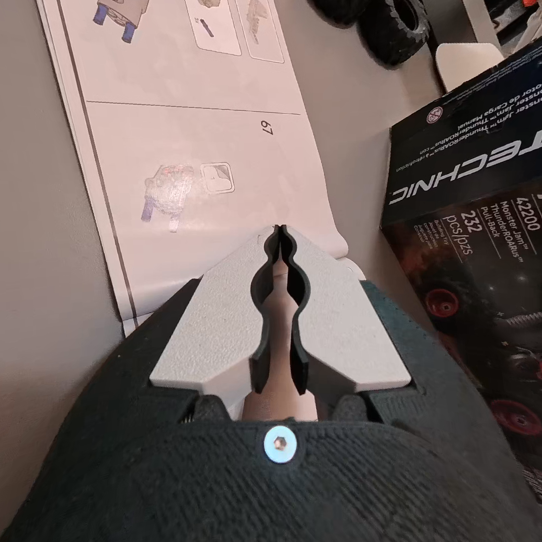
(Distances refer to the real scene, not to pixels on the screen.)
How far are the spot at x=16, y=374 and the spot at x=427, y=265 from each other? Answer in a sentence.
The spot at x=16, y=374 and the spot at x=427, y=265 sit about 21.4 centimeters from each other.

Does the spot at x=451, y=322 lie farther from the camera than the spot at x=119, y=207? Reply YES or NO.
YES

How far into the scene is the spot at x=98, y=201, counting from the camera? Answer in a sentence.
From where the picture was taken, the spot at x=98, y=201 is about 11.8 centimeters away.

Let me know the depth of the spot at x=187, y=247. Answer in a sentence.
The depth of the spot at x=187, y=247 is 13.0 centimeters.

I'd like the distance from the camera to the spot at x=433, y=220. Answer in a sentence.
The camera sees the spot at x=433, y=220 at a depth of 16.1 centimeters.

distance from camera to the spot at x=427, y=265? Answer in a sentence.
Along the camera's viewing axis, the spot at x=427, y=265 is 18.1 centimeters out.

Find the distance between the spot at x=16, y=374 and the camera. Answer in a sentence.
The spot at x=16, y=374 is at a depth of 10.4 centimeters.

